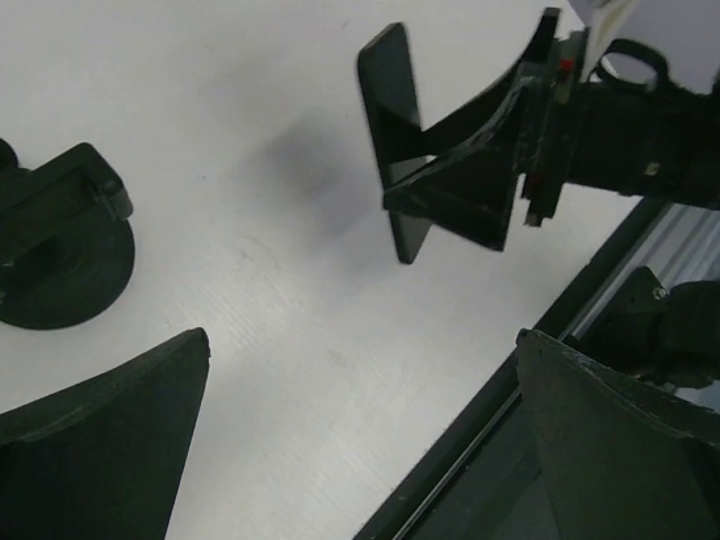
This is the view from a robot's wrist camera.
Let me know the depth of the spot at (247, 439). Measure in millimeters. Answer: 394
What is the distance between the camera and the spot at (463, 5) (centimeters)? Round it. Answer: 55
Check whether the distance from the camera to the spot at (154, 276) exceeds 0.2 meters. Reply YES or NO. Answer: YES
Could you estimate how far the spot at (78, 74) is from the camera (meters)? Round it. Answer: 0.39
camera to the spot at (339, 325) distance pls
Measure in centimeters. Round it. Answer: 44
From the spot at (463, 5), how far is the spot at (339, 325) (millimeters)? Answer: 369
